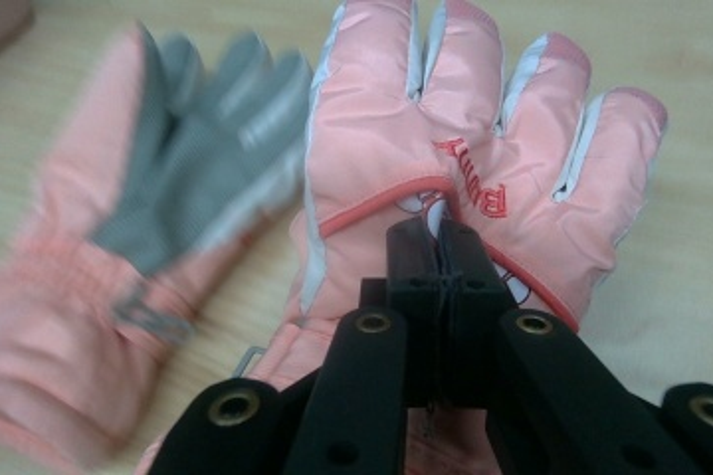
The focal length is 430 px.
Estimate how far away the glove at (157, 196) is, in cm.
18.8
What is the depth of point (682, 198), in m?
0.192
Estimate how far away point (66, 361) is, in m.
0.138
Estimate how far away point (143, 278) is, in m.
0.159
